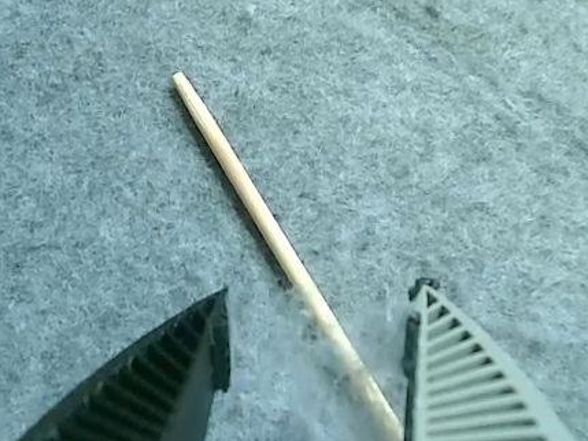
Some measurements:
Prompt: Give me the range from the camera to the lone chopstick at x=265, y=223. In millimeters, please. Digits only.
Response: 183

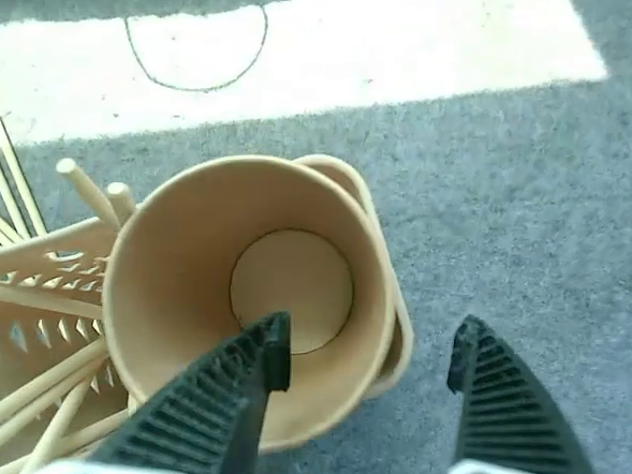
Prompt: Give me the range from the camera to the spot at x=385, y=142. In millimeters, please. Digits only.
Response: 317

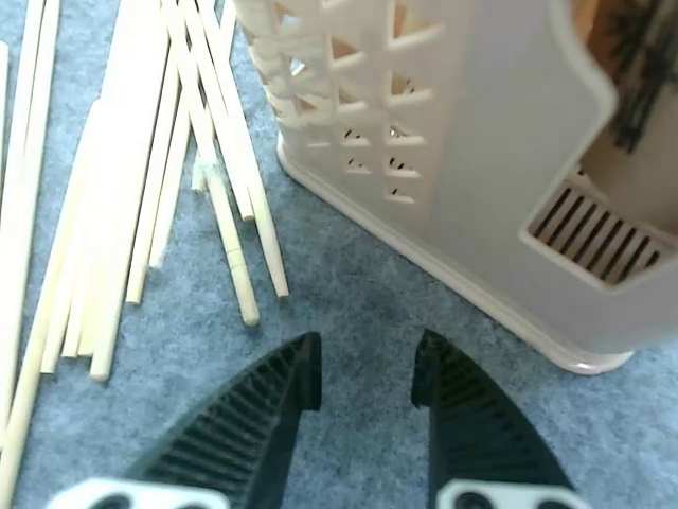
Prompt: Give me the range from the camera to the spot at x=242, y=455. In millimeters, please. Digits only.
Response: 84

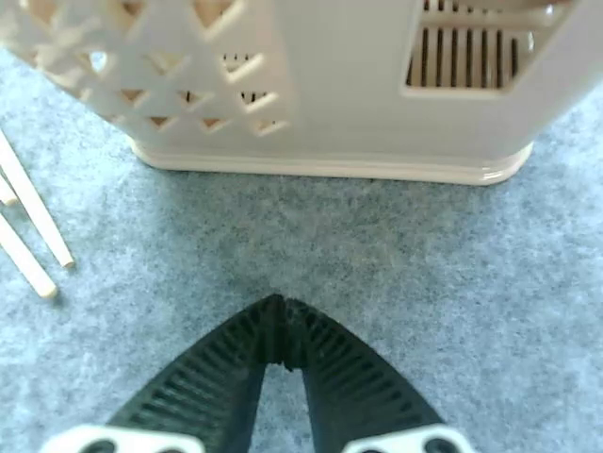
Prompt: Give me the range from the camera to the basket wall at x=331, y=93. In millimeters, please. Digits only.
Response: 97

